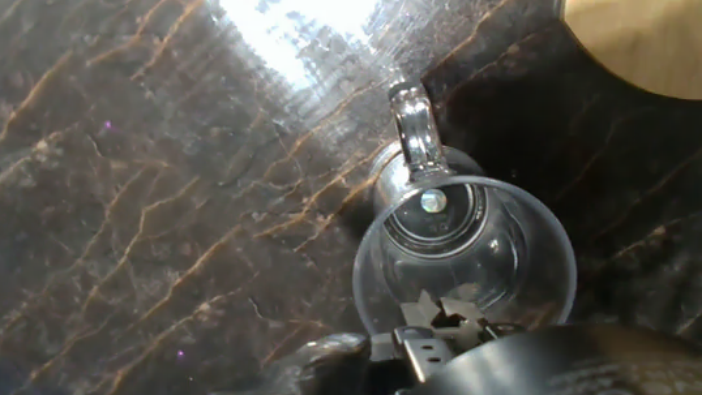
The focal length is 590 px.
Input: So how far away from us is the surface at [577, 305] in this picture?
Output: about 385 millimeters
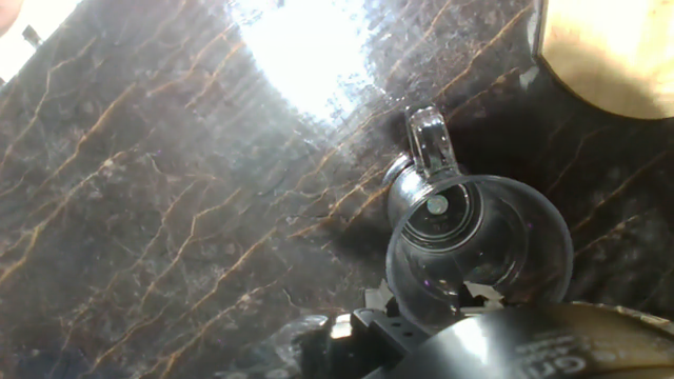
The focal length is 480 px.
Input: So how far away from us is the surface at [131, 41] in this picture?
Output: about 341 millimeters
